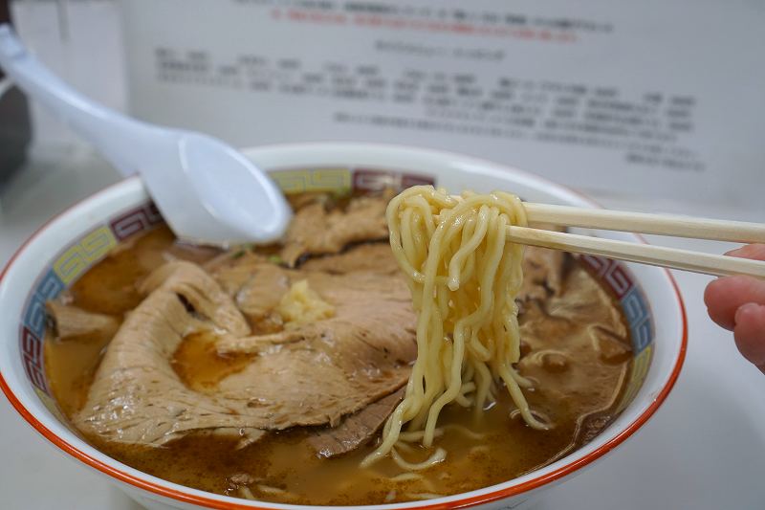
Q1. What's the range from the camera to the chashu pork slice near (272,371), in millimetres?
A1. About 311 mm

